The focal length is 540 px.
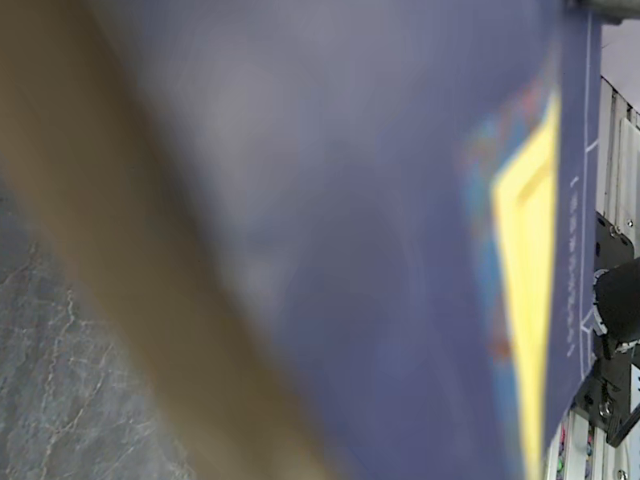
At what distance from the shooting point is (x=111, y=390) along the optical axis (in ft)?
0.921

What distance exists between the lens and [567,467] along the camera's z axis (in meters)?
0.372

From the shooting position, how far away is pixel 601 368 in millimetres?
402

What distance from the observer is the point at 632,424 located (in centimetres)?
38.9

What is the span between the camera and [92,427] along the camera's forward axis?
0.273 meters

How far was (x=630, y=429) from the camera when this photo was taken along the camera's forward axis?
389mm

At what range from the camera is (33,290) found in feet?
0.934

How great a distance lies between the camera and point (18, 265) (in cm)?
28.6
